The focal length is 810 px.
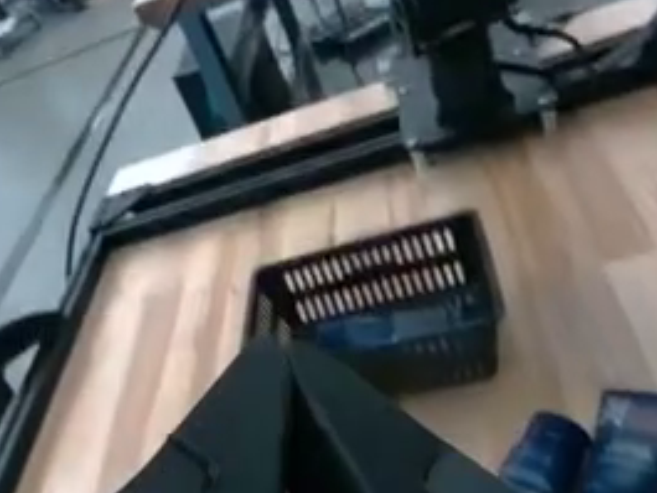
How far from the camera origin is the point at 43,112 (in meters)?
4.52

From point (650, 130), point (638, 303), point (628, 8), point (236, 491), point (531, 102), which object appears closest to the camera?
point (236, 491)

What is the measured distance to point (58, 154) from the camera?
387.6 centimetres

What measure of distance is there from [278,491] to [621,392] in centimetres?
41.0

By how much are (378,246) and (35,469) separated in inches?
11.36

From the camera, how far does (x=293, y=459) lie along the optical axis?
90 millimetres

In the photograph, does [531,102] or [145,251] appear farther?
[145,251]

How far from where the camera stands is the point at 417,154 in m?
0.72

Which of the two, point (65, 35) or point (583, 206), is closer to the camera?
point (583, 206)

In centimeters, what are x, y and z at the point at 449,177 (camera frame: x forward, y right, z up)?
(68.9, 9.7, 5.7)

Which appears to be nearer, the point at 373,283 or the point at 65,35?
the point at 373,283

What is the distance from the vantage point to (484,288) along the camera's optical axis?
1.630 ft

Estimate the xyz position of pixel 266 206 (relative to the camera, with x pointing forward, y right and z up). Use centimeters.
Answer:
(75.5, -6.0, 3.7)

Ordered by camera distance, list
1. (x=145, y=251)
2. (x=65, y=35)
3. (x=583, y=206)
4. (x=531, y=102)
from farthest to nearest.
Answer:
1. (x=65, y=35)
2. (x=145, y=251)
3. (x=531, y=102)
4. (x=583, y=206)

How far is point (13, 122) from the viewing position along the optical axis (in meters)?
4.60

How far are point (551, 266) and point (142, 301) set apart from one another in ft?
1.11

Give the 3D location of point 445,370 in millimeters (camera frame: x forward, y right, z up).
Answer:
(478, 65, -72)

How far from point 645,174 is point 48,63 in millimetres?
5286

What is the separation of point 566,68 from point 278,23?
7.499 feet

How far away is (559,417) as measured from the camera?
415mm

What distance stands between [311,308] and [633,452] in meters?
0.23

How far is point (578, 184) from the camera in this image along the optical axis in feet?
2.03

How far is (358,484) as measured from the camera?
0.07 m
